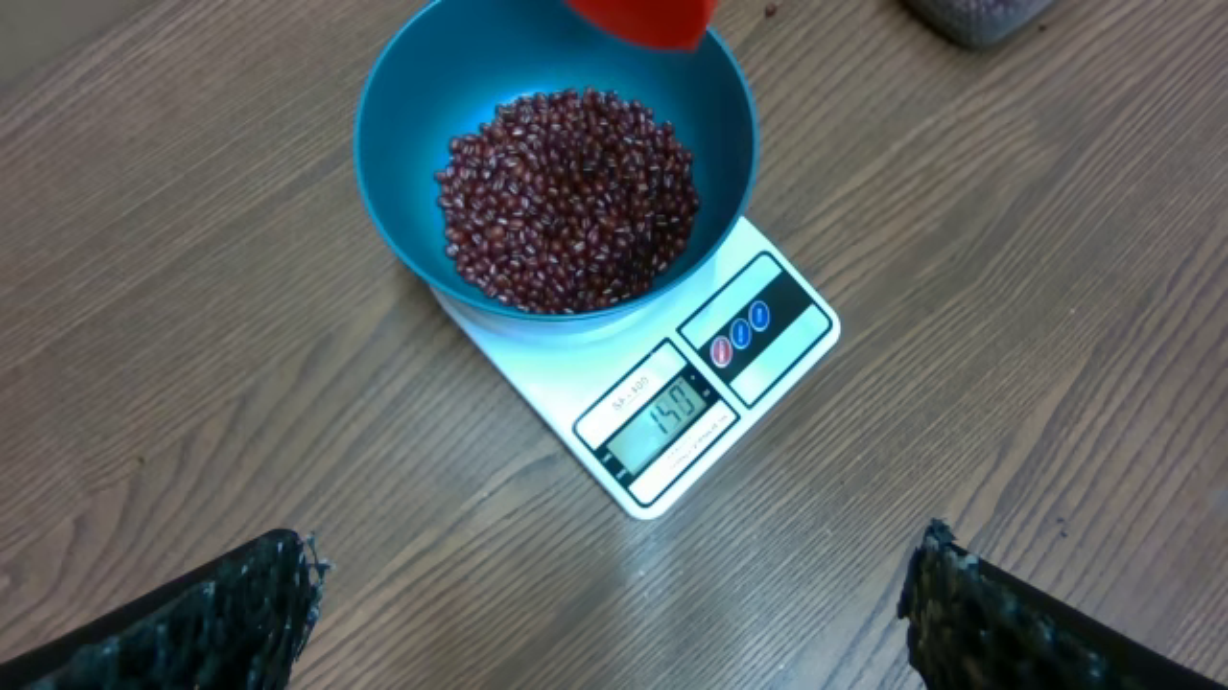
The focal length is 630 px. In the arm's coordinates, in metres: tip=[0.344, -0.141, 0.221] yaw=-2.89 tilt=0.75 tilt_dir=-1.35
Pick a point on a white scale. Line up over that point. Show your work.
White scale: pixel (649, 382)
Where the gripper would land: (601, 544)
Error right in the image ~ 0.023 m
Error up in the image ~ 0.078 m
Image right, in the arm's axes = (cos(yaw), sin(yaw)) = (cos(-2.89), sin(-2.89)) = (-0.969, -0.249)
Image up, in the arm's axes = (-sin(yaw), cos(yaw)) = (0.249, -0.969)
Move = error right * image right + error up * image up = 0.023 * (-0.969, -0.249) + 0.078 * (0.249, -0.969) = (-0.003, -0.081) m
New position = tip + move = (0.344, -0.141) + (-0.003, -0.081) = (0.341, -0.222) m
Distance to move = sqrt((-0.003)**2 + (-0.081)**2) = 0.081 m
Lined up before the move (within 0.02 m)? 0.081 >= 0.02, so no
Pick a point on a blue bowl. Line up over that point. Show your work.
Blue bowl: pixel (484, 50)
Where the gripper would land: (601, 544)
Error right in the image ~ -0.061 m
Error up in the image ~ 0.227 m
Image right, in the arm's axes = (cos(yaw), sin(yaw)) = (cos(-2.89), sin(-2.89)) = (-0.969, -0.249)
Image up, in the arm's axes = (-sin(yaw), cos(yaw)) = (0.249, -0.969)
Move = error right * image right + error up * image up = -0.061 * (-0.969, -0.249) + 0.227 * (0.249, -0.969) = (0.116, -0.205) m
New position = tip + move = (0.344, -0.141) + (0.116, -0.205) = (0.460, -0.346) m
Distance to move = sqrt(0.116**2 + (-0.205)**2) = 0.236 m
Lined up before the move (within 0.02 m)? 0.236 >= 0.02, so no
